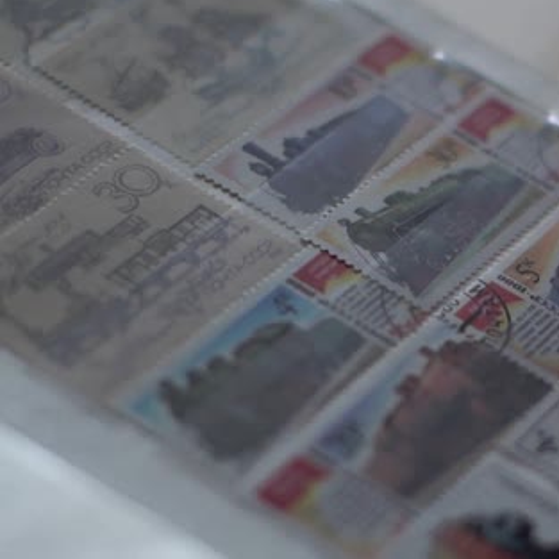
what is distance of the postage stamp at (400, 436) to the camera Answer: around 0.358m
